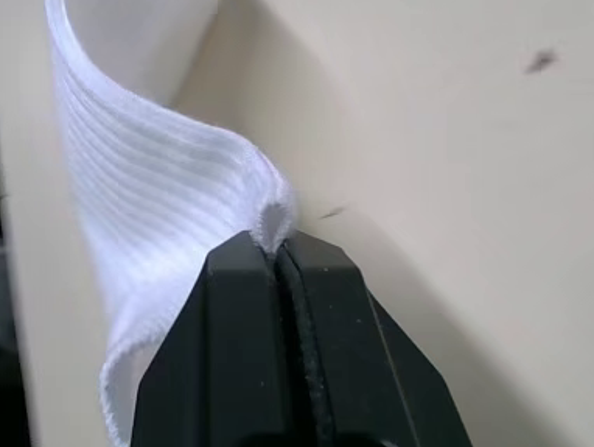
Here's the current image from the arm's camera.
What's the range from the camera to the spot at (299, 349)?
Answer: I'd say 0.069 m.
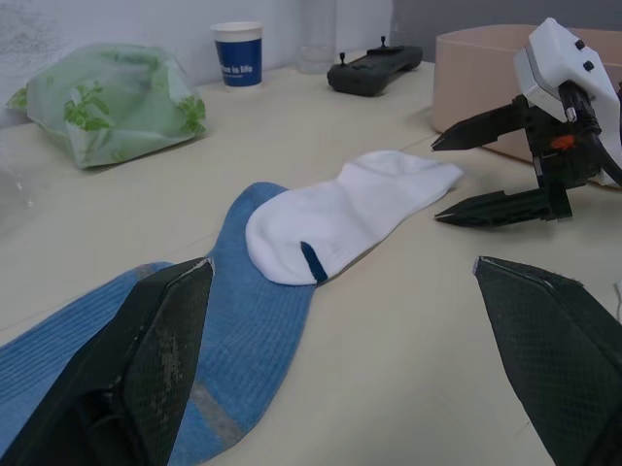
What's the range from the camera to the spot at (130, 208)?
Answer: I'd say 0.319 m.
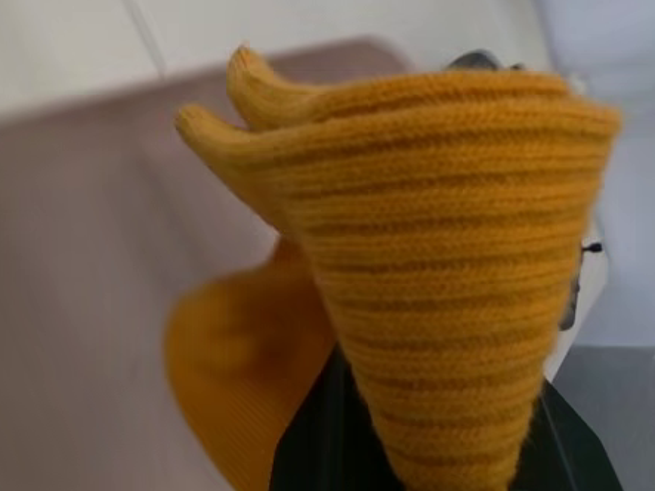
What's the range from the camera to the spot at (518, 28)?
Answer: I'd say 0.518 m.
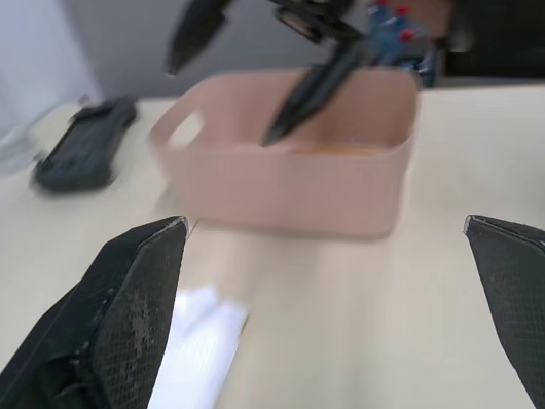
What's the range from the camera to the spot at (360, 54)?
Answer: I'd say 0.201 m.
